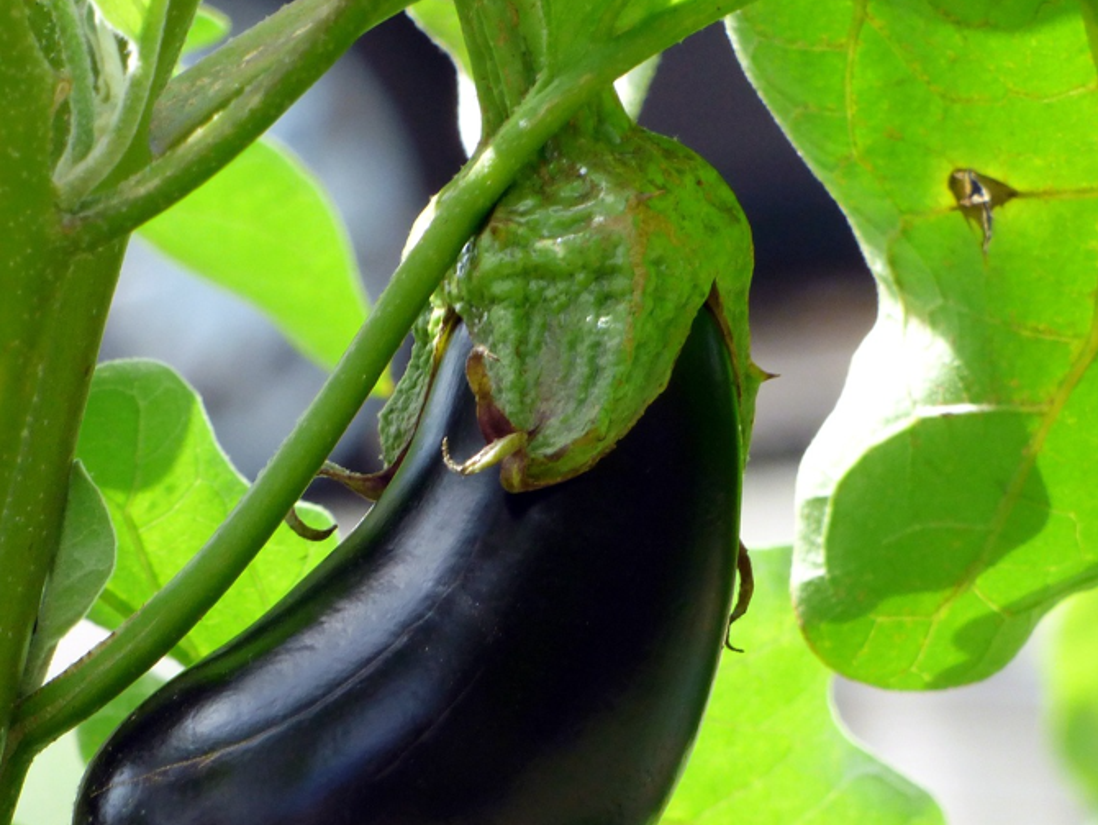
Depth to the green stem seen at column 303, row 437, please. approximately 38.6 centimeters
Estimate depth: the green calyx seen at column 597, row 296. approximately 39.8 centimeters
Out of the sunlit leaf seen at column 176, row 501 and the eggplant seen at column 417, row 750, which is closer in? the eggplant
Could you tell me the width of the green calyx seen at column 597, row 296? approximately 4.6 centimeters
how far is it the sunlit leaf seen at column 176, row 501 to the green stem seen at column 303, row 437 approximately 14.8 centimeters
